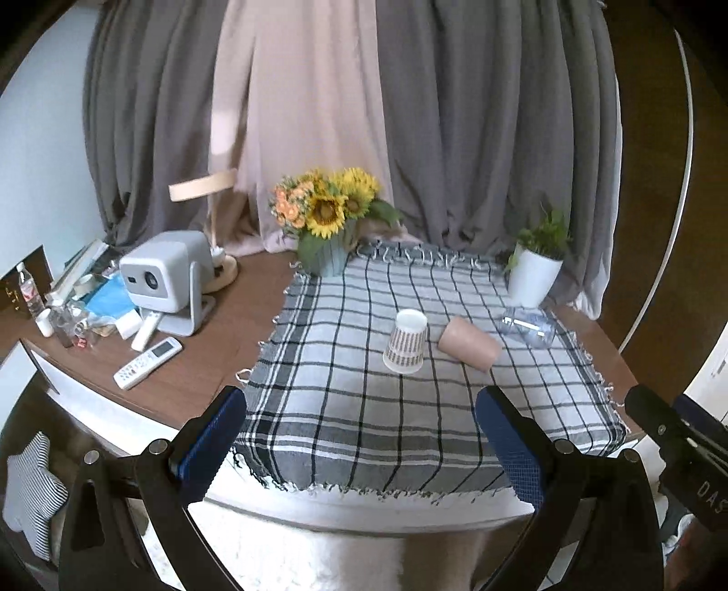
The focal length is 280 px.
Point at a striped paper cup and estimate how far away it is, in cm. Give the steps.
Location: (406, 340)
Opposite edges: (399, 374), (412, 309)
Apparent span = √((412 - 399)² + (374 - 309)²) = 66 px
Actual span ≈ 11.2 cm
Distance = focal length × actual span / apparent span = 280 × 11.2 / 66 = 47.5 cm
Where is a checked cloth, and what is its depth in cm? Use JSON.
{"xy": [410, 409], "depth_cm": 40.2}
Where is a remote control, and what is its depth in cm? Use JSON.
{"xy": [148, 363], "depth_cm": 40.1}
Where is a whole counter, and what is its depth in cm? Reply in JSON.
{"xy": [218, 336], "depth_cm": 51.0}
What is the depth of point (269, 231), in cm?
81.3
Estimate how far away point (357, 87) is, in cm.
53.2
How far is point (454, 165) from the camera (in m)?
0.63
